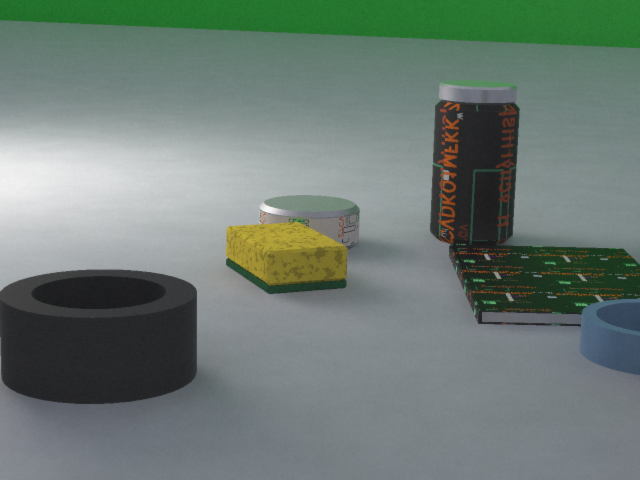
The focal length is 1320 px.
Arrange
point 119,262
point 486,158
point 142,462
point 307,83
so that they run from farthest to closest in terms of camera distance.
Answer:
point 307,83, point 486,158, point 119,262, point 142,462

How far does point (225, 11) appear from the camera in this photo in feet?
14.159

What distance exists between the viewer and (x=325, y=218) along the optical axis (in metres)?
1.076

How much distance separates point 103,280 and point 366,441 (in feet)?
0.698

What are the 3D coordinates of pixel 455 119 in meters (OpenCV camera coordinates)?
(0.113, -0.101, 1.107)

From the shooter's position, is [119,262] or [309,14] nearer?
[119,262]

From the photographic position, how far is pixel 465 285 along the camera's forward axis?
38.02 inches

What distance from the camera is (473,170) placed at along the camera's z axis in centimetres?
110.9

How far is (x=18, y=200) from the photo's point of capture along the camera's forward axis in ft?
4.212

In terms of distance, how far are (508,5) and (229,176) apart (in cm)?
272.8

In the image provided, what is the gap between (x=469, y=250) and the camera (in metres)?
1.068

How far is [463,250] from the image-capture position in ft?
3.501

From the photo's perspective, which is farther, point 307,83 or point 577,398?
point 307,83

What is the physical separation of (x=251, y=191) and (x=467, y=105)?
331 millimetres

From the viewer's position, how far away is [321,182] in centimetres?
143.0

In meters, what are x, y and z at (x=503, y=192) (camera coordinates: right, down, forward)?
(0.155, -0.040, 1.121)

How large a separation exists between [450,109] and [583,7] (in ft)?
9.767
